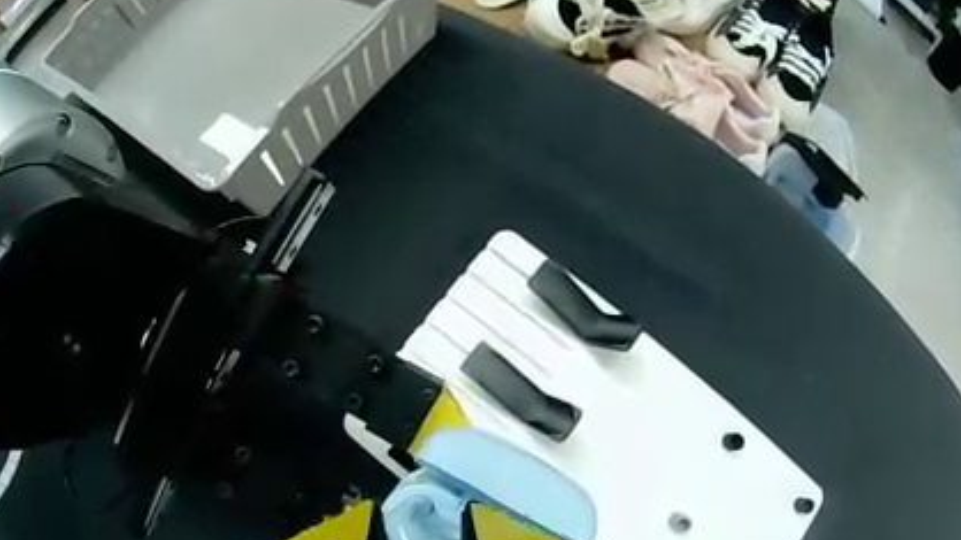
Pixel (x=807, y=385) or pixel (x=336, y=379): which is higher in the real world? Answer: Pixel (x=336, y=379) is higher.
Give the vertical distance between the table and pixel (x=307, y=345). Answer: Its height is 16.4 cm.
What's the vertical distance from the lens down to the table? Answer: The camera is at 29.1 cm.
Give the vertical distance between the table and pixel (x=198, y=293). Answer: It's 17.3 cm up.
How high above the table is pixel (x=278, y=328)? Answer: It's 16.5 cm up.
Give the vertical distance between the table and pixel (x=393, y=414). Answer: It's 16.2 cm up.
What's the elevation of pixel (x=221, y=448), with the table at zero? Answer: Its height is 15.7 cm.
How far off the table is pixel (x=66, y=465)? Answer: It's 0.0 cm up.
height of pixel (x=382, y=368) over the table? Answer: Its height is 16.3 cm.
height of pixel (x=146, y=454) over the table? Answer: Its height is 16.4 cm.
